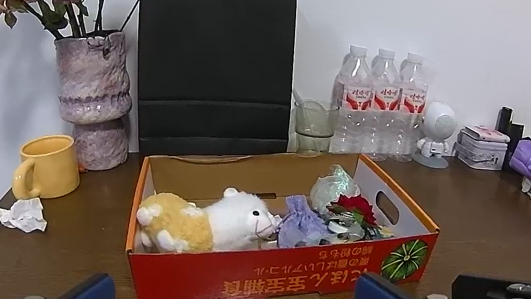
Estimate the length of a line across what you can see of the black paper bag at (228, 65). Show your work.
Physical span ≈ 25.1 cm
Edge pixels: (137, 63), (293, 67)
Span in pixels = √((293 - 137)² + (67 - 63)²) = 156 px
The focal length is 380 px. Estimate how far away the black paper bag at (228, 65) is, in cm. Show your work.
Depth = focal length × physical span / span in pixels = 380 × 25.1 / 156 = 61.1 cm
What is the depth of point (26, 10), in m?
0.482
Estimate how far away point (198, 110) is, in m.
0.613
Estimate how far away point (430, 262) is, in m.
0.436
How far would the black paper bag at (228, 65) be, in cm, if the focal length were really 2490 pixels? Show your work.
Depth = focal length × physical span / span in pixels = 2490 × 25.1 / 156 = 400.6 cm
